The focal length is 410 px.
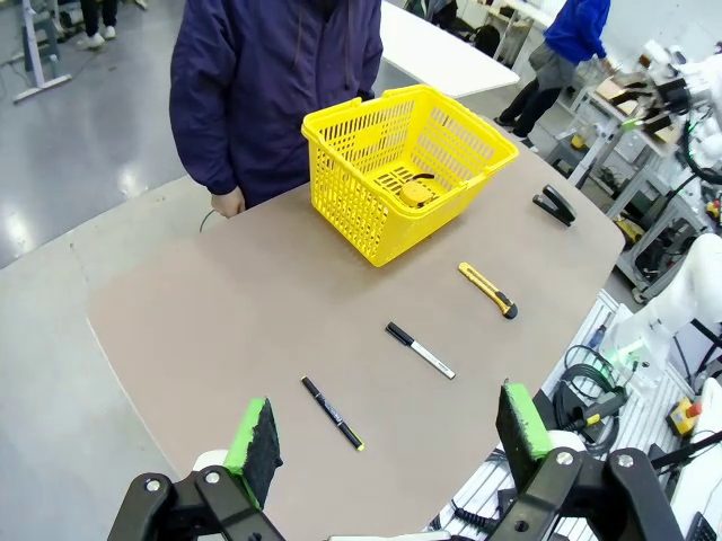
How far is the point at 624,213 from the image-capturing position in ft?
8.330

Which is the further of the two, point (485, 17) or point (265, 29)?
point (485, 17)

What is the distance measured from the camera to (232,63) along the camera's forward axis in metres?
0.604

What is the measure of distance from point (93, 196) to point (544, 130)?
3332 mm

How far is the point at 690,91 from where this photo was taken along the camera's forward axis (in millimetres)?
527

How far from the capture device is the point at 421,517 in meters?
0.498

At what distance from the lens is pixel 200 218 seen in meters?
1.801

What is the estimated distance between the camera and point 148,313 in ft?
1.889

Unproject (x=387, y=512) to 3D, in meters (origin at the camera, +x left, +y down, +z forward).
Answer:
(-0.039, 0.325, 0.495)

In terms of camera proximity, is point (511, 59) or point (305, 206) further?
point (511, 59)

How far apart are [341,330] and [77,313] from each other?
4.369ft

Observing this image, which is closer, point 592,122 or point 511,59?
point 592,122

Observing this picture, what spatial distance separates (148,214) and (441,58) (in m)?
1.468

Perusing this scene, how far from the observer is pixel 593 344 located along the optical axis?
938 mm

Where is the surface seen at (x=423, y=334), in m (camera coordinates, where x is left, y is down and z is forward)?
(-0.108, 0.099, 0.673)

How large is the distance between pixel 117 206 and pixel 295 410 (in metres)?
1.668

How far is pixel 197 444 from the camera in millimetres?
491
